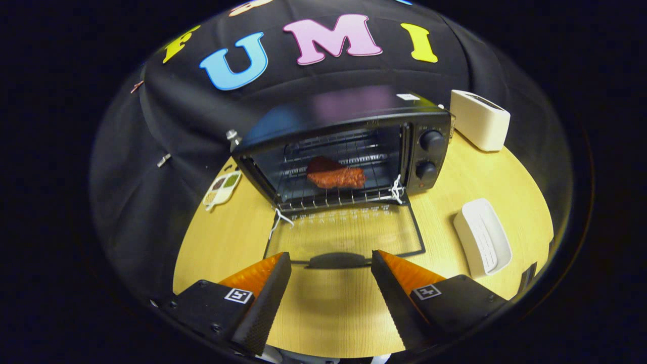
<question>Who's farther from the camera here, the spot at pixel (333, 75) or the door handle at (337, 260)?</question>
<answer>The spot at pixel (333, 75), it's more distant.</answer>
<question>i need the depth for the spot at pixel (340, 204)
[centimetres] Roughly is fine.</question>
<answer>Looks like 30 cm.</answer>
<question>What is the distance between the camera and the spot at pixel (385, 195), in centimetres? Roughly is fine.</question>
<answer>Estimated at 28 cm.</answer>
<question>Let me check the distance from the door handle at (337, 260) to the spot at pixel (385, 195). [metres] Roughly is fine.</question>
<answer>My estimate is 0.15 m.</answer>
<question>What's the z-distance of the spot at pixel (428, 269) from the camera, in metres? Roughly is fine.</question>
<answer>Roughly 0.19 m.</answer>
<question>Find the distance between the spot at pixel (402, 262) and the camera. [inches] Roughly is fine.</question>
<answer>The spot at pixel (402, 262) sits about 4 in away.</answer>
